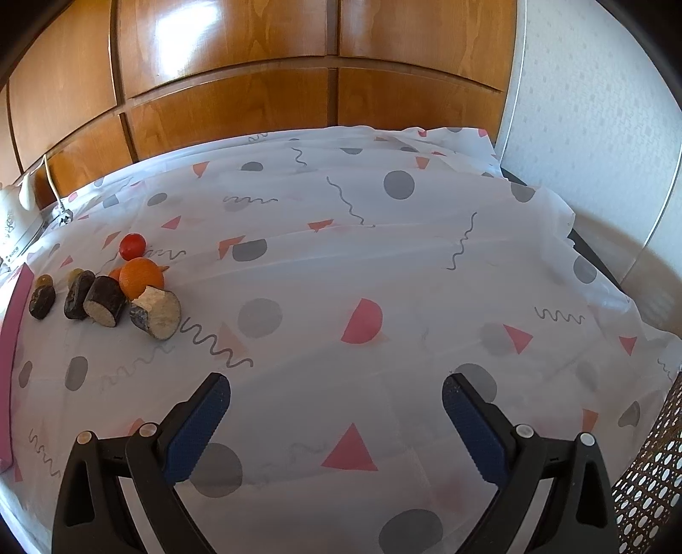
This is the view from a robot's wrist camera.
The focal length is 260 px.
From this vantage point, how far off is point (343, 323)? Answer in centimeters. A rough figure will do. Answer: Point (343, 323) sits about 16 centimeters away.
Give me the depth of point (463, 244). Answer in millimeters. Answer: That's 219 millimeters.
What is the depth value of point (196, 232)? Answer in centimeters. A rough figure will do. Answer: Point (196, 232) sits about 23 centimeters away.
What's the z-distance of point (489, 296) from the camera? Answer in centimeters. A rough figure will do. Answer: Somewhere near 18 centimeters.
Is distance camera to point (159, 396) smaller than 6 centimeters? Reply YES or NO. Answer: NO.
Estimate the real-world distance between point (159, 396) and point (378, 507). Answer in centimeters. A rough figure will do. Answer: I get 14 centimeters.
